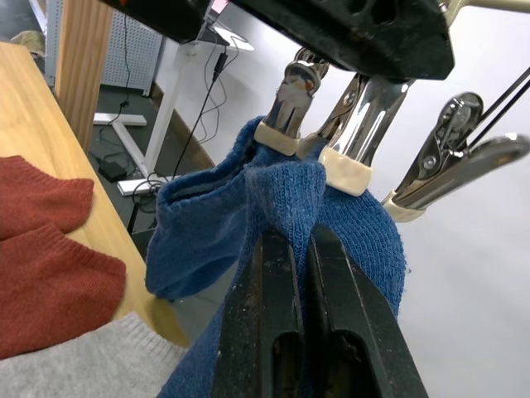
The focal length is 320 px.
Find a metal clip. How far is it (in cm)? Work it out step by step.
Location: (278, 130)
Opposite edges: (277, 93), (308, 108)
Apparent size = √((308 − 277)² + (108 − 93)²) = 34 px
Real size ≈ 1.6 cm
Distance = focal length × real size / apparent size = 320 × 1.6 / 34 = 15.1 cm
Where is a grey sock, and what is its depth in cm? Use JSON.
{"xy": [120, 360], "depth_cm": 22.9}
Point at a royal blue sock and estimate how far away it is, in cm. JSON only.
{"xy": [290, 196], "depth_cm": 8.8}
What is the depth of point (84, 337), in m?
0.230
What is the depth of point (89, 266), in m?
0.270
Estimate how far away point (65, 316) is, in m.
0.234
